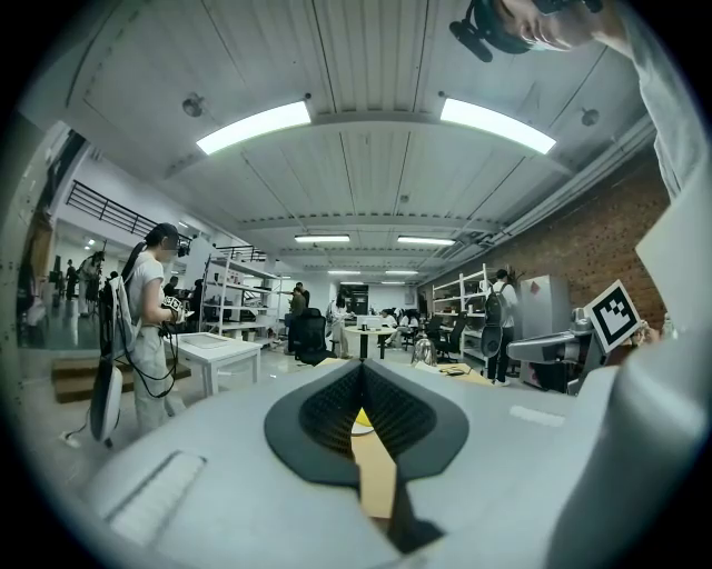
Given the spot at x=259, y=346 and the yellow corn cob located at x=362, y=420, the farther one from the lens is the spot at x=259, y=346.
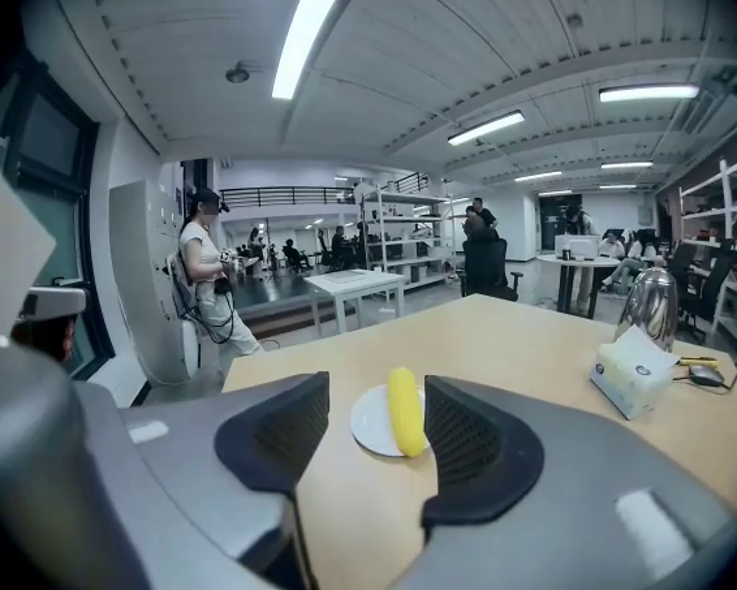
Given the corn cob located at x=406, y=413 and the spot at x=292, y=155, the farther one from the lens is the spot at x=292, y=155.
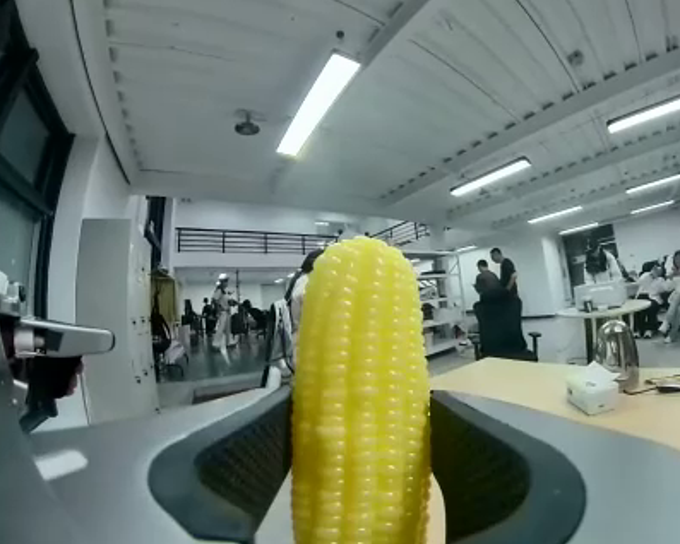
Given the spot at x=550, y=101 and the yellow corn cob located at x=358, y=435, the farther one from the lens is the spot at x=550, y=101.
